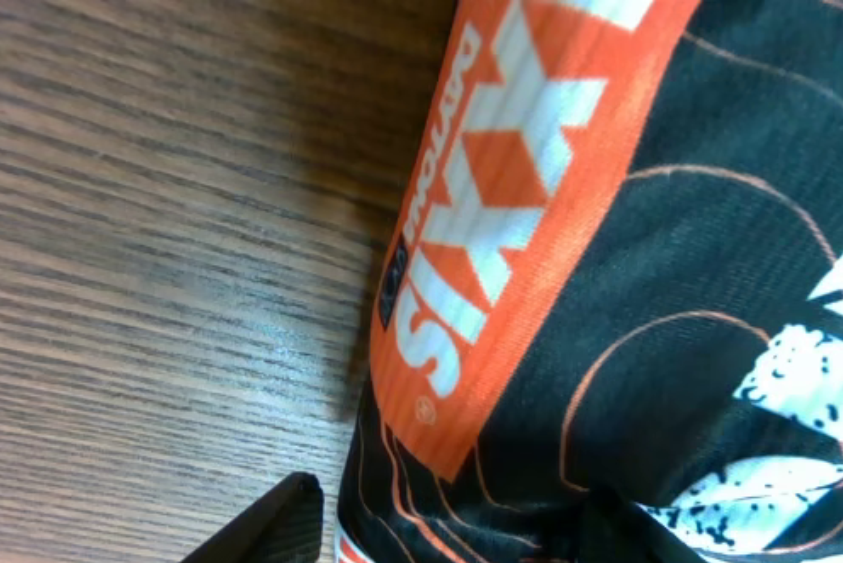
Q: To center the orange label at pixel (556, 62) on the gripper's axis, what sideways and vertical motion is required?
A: Needs 1.1 centimetres to the right and 7.0 centimetres up to point at the orange label at pixel (556, 62).
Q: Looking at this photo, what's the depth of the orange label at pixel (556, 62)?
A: Somewhere near 5.5 centimetres.
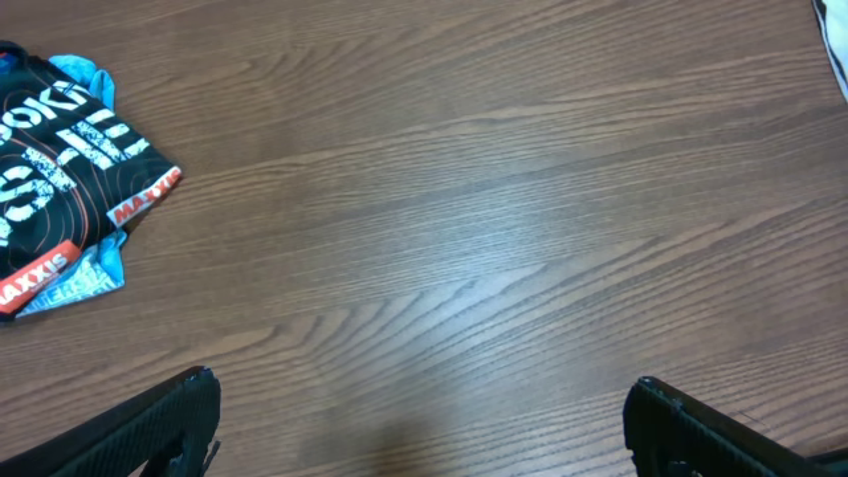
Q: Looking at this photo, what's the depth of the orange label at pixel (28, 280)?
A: Somewhere near 34.0 centimetres.
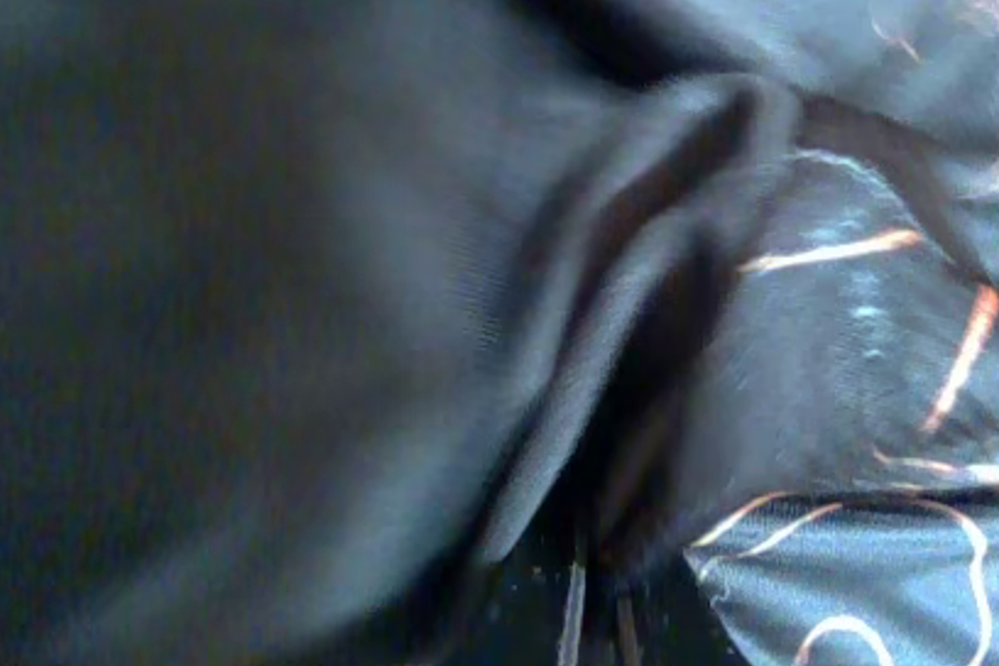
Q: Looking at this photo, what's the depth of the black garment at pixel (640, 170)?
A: Somewhere near 10.3 centimetres.
